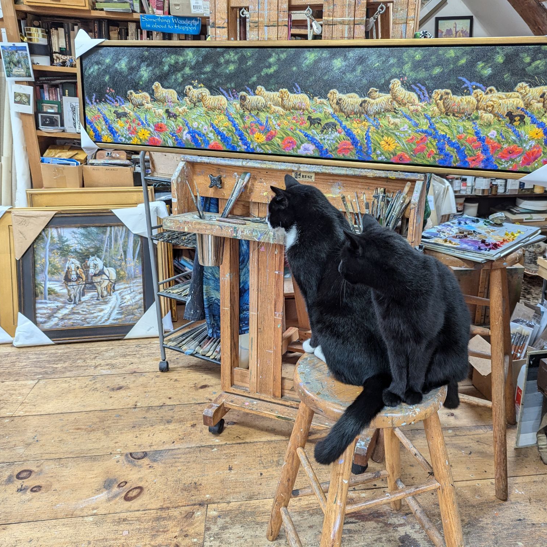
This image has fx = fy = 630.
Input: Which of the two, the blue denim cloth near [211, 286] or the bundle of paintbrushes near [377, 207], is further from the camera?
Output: The blue denim cloth
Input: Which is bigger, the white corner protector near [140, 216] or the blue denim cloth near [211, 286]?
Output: The blue denim cloth
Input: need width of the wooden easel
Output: 0.71 meters
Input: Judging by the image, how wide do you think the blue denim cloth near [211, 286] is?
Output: 0.20 meters
